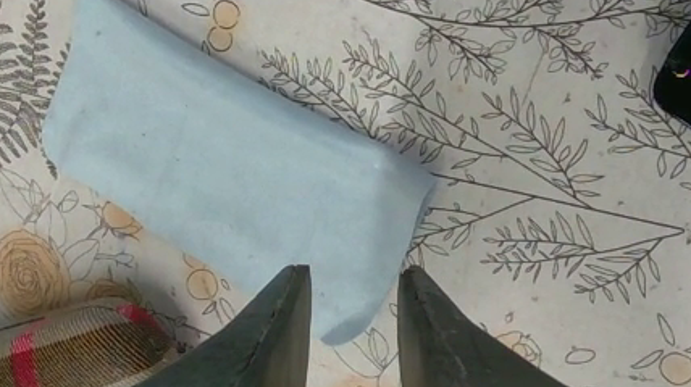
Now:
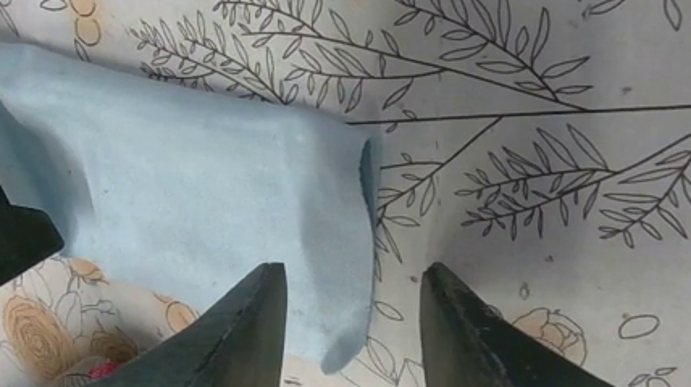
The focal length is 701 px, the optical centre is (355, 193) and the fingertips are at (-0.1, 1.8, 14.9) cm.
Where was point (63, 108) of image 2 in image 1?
[178, 85]
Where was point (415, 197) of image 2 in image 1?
[452, 235]
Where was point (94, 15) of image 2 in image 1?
[232, 30]
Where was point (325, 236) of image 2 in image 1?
[366, 242]
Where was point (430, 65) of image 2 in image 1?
[497, 150]
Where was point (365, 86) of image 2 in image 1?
[444, 150]
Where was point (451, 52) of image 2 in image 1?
[515, 146]
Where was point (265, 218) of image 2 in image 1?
[320, 217]
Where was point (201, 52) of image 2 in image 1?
[318, 86]
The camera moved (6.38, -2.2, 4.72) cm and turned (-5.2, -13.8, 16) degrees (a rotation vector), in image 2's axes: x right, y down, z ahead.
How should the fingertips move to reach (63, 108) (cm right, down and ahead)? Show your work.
In image 1: (178, 85)
Lens distortion: small
Corrected for the turn = (178, 85) rotated by (5.2, 13.8, -16) degrees = (316, 54)
Shift in x = 316 - 63 = 253 px
Pixels from centre = 316 - 355 = -39 px
Depth = (focal length · move right - pixels from centre · move ahead) / shift = (701 · 6.38 - (-39) · 4.72) / 253 = (4472.38 - (-184.08)) / 253 = 4656.46 / 253 = 18.4 cm
Right of the camera = (x - centre x) · depth / focal length = (63 - 355) · 18.4 / 701 = -7.7 cm
Down from the camera = (y - centre y) · depth / focal length = (108 - 193) · 18.4 / 701 = -2.2 cm
From the fingertips = (right, down, depth) - fingertips = (-7.7, -2.2, 18.4) - (-0.1, 1.8, 14.9) = (-7.6, -4.0, 3.5) cm
Between the fingers? no
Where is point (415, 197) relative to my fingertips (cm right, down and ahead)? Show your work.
In image 1: (452, 235)
Lens distortion: small
Corrected for the turn = (452, 235) rotated by (5.2, 13.8, -16) degrees = (631, 118)
Shift in x = 631 - 415 = 216 px
Pixels from centre = 631 - 355 = 276 px
Depth = (focal length · move right - pixels from centre · move ahead) / shift = (701 · 6.38 - 276 · 4.72) / 216 = (4472.38 - 1302.72) / 216 = 3169.66 / 216 = 14.7 cm
Right of the camera = (x - centre x) · depth / focal length = (415 - 355) · 14.7 / 701 = 1.3 cm
Down from the camera = (y - centre y) · depth / focal length = (197 - 193) · 14.7 / 701 = 0.1 cm
From the fingertips = (right, down, depth) - fingertips = (1.3, 0.1, 14.7) - (-0.1, 1.8, 14.9) = (1.4, -1.7, -0.2) cm
Between the fingers? maybe
